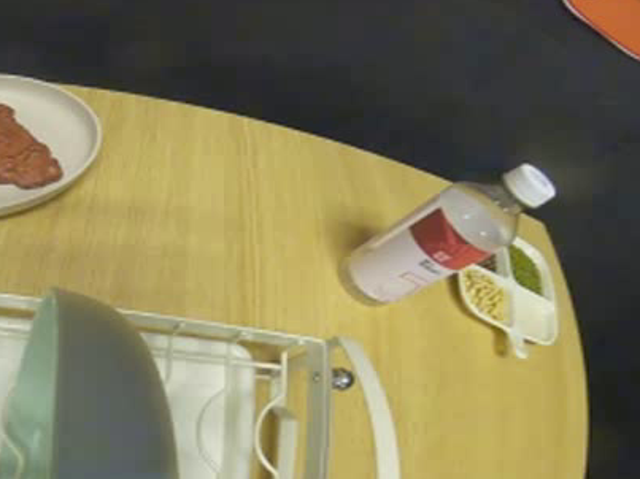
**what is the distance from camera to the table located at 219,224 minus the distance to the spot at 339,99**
-0.124 m

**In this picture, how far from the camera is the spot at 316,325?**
0.388 m

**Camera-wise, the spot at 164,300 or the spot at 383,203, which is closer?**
the spot at 164,300

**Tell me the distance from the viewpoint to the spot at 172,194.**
0.381 m

